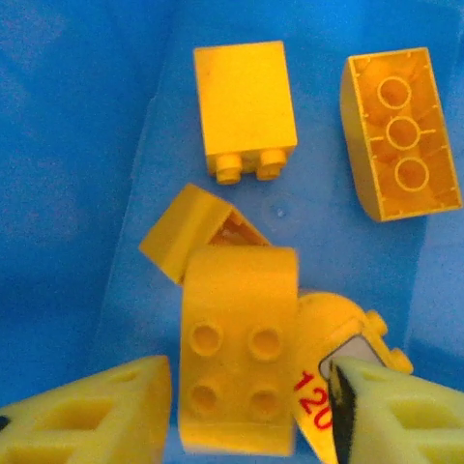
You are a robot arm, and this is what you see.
Prompt: With pixel rows counted downward from the top edge, which has the smaller row number, the yellow-orange lego at 240,289 or the yellow lego at 390,103?
(A) the yellow lego (B) the yellow-orange lego
Response: A

Prompt: When the yellow-orange lego at 240,289 and the yellow lego at 390,103 are slid together sideways, which edge of the yellow-orange lego at 240,289 makes contact, left or right?
(A) right (B) left
Response: A

Prompt: In a horizontally mirrored copy of this shot, the yellow-orange lego at 240,289 sits on which side of the yellow lego at 390,103, left or right?
(A) left (B) right
Response: B

Prompt: Suppose scene points in front of the lens get negative z values. Which object's z is the maximum of the two, the yellow lego at 390,103 or the yellow-orange lego at 240,289?
(A) the yellow lego (B) the yellow-orange lego
Response: B

